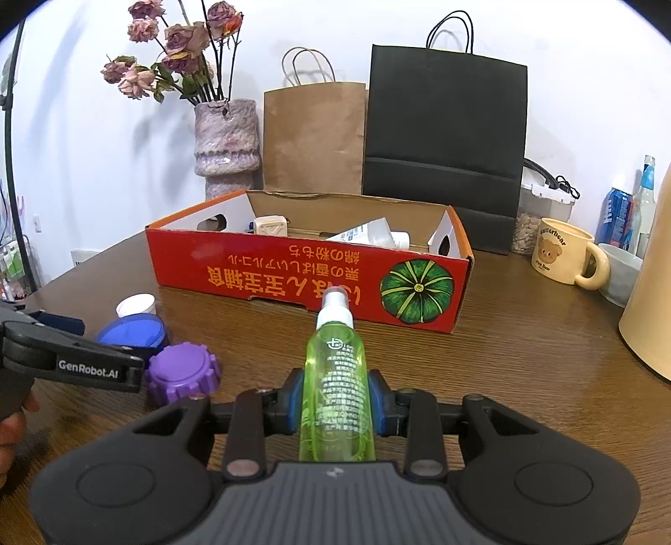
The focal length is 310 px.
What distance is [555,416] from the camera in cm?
17.1

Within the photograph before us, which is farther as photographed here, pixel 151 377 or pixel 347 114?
pixel 347 114

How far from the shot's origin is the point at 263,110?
52.2cm

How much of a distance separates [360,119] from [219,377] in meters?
0.476

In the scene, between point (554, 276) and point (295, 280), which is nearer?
point (295, 280)

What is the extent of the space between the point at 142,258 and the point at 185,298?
0.604ft

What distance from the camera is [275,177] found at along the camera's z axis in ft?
1.854

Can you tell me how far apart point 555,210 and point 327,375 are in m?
0.494

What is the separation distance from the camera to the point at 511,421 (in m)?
0.073

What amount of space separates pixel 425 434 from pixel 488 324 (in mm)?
240

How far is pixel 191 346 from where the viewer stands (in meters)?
0.205

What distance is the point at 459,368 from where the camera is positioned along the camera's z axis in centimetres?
22.2

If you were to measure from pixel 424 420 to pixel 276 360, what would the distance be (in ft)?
0.538

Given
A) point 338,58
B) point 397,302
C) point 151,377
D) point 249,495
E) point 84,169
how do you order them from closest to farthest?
point 249,495, point 151,377, point 397,302, point 338,58, point 84,169

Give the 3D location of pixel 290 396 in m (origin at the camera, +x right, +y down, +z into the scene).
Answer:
(-0.016, 0.032, 0.103)

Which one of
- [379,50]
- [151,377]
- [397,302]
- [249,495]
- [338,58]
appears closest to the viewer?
[249,495]

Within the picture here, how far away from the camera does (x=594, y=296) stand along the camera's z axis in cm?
34.1

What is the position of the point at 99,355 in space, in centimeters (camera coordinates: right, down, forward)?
(-12.8, 2.8, 13.0)

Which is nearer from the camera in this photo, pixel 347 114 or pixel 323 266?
pixel 323 266

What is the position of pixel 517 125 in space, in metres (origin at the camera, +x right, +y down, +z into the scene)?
(0.275, -0.270, 0.360)

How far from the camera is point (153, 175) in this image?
0.688 metres

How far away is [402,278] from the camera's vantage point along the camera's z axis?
0.797 feet

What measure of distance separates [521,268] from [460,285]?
257 millimetres
